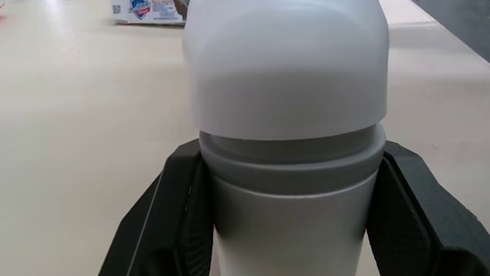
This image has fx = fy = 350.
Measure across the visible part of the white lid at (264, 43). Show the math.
True size ≈ 4.1 cm
Edges: (184, 43), (387, 43)
Apparent size = 387 − 184 = 203 px
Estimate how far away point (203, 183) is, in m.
0.07
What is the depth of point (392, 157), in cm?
7.6
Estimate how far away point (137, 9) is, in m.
0.42
